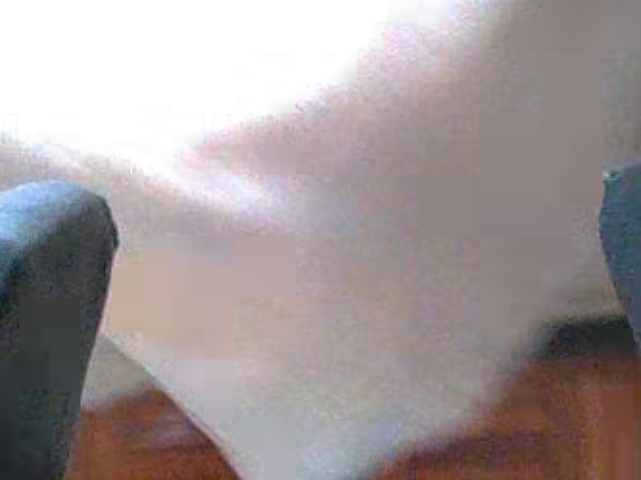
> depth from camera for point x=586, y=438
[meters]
0.713
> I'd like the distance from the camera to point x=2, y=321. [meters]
0.066
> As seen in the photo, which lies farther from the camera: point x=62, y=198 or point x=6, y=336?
point x=62, y=198
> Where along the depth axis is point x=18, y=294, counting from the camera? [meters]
0.069
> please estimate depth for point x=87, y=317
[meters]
0.092
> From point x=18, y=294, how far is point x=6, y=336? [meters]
0.004
